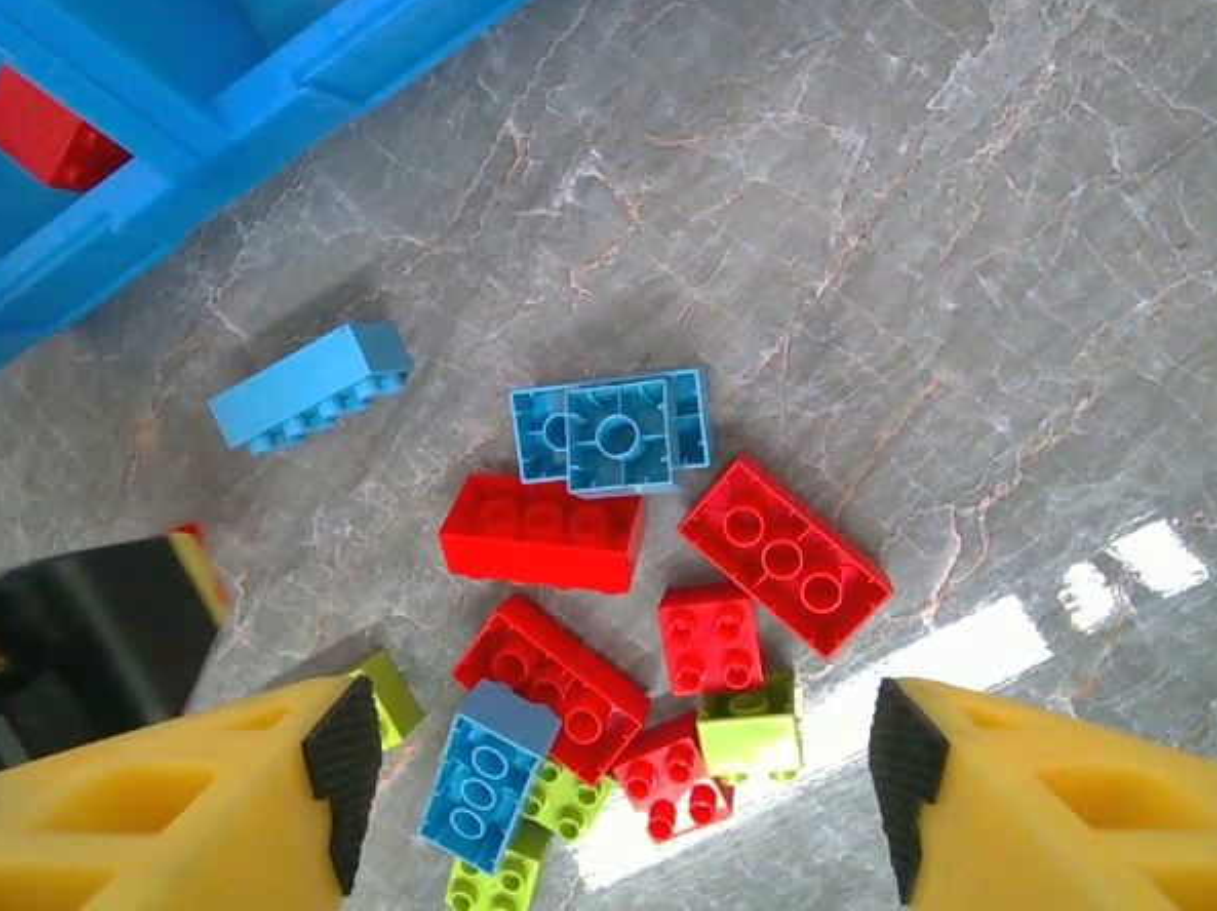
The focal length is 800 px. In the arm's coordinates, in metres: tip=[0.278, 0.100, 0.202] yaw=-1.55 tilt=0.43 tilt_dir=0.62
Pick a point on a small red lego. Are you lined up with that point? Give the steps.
Small red lego: pixel (756, 532)
Going straight down, the gripper lands at: (754, 469)
Gap right in the image ≈ 0.001 m
Gap up in the image ≈ -0.022 m
Image right, in the arm's axes = (cos(yaw), sin(yaw)) = (cos(-1.55), sin(-1.55)) = (0.021, -1.000)
Image up, in the arm's axes = (-sin(yaw), cos(yaw)) = (1.000, 0.021)
Move = gap right · image right + gap up · image up = 0.001 · (0.021, -1.000) + (-0.022) · (1.000, 0.021) = (-0.022, -0.001) m
New position = tip + move = (0.278, 0.100) + (-0.022, -0.001) = (0.256, 0.099) m
Length of the move = √((-0.022)² + (-0.001)²) = 0.022 m
Lined up (within 0.02 m)? 0.022 ≥ 0.02, so no
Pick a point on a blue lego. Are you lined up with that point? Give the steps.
Blue lego: pixel (358, 366)
Going straight down, the gripper lands at: (754, 469)
Gap right in the image ≈ -0.131 m
Gap up in the image ≈ 0.033 m
Image right, in the arm's axes = (cos(yaw), sin(yaw)) = (cos(-1.55), sin(-1.55)) = (0.021, -1.000)
Image up, in the arm's axes = (-sin(yaw), cos(yaw)) = (1.000, 0.021)
Move = gap right · image right + gap up · image up = -0.131 · (0.021, -1.000) + 0.033 · (1.000, 0.021) = (0.030, 0.132) m
New position = tip + move = (0.278, 0.100) + (0.030, 0.132) = (0.308, 0.232) m
Length of the move = √(0.030² + 0.132²) = 0.135 m
Lined up (within 0.02 m)? 0.135 ≥ 0.02, so no
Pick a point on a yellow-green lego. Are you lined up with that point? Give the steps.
Yellow-green lego: pixel (563, 803)
Going straight down, the gripper lands at: (754, 469)
Gap right in the image ≈ -0.069 m
Gap up in the image ≈ -0.130 m
Image right, in the arm's axes = (cos(yaw), sin(yaw)) = (cos(-1.55), sin(-1.55)) = (0.021, -1.000)
Image up, in the arm's axes = (-sin(yaw), cos(yaw)) = (1.000, 0.021)
Move = gap right · image right + gap up · image up = -0.069 · (0.021, -1.000) + (-0.130) · (1.000, 0.021) = (-0.131, 0.066) m
New position = tip + move = (0.278, 0.100) + (-0.131, 0.066) = (0.147, 0.166) m
Length of the move = √((-0.131)² + 0.066²) = 0.147 m
Lined up (within 0.02 m)? 0.147 ≥ 0.02, so no
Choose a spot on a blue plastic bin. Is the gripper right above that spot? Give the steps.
Blue plastic bin: pixel (208, 44)
Going straight down, the gripper lands at: (754, 469)
Gap right in the image ≈ -0.175 m
Gap up in the image ≈ 0.139 m
Image right, in the arm's axes = (cos(yaw), sin(yaw)) = (cos(-1.55), sin(-1.55)) = (0.021, -1.000)
Image up, in the arm's axes = (-sin(yaw), cos(yaw)) = (1.000, 0.021)
Move = gap right · image right + gap up · image up = -0.175 · (0.021, -1.000) + 0.139 · (1.000, 0.021) = (0.135, 0.178) m
New position = tip + move = (0.278, 0.100) + (0.135, 0.178) = (0.413, 0.278) m
Length of the move = √(0.135² + 0.178²) = 0.223 m
Lined up (within 0.02 m)? 0.223 ≥ 0.02, so no
